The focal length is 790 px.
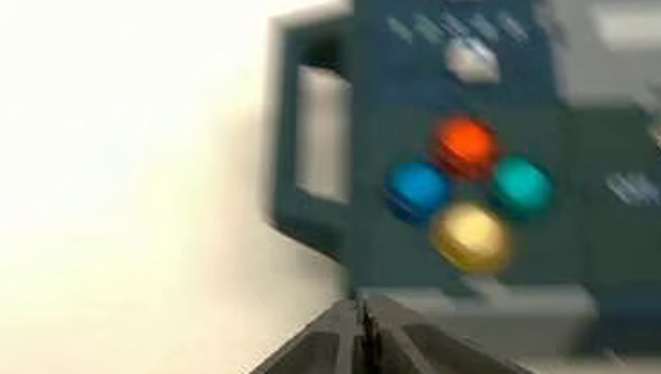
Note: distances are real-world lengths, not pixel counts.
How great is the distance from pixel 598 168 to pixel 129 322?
26.4cm

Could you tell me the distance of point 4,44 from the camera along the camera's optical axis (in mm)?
547

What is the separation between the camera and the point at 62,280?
45.6 centimetres

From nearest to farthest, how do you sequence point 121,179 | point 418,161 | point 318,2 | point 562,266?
point 562,266 → point 418,161 → point 121,179 → point 318,2

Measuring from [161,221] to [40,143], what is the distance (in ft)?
0.342

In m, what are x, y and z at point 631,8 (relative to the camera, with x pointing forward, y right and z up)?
(0.418, 0.159, 0.095)

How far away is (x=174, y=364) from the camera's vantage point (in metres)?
0.428

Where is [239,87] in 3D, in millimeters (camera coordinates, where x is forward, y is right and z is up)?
(516, -60, 65)

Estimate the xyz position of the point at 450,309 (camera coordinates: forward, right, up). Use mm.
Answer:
(344, 52, -54)

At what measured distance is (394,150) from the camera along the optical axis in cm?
38.2

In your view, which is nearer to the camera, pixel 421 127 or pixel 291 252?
pixel 421 127

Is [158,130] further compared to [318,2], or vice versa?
[318,2]

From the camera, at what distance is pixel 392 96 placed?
0.397 metres

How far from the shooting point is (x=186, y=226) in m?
0.468

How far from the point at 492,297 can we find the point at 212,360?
0.543ft

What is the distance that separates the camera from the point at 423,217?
0.362 meters

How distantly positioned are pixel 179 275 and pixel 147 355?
4.9 cm

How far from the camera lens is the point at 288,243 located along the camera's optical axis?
1.507ft

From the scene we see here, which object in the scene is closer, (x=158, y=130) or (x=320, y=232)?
(x=320, y=232)

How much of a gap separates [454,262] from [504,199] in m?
0.038

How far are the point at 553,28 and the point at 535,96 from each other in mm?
45

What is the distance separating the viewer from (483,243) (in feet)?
1.145

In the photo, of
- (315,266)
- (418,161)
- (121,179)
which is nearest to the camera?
(418,161)
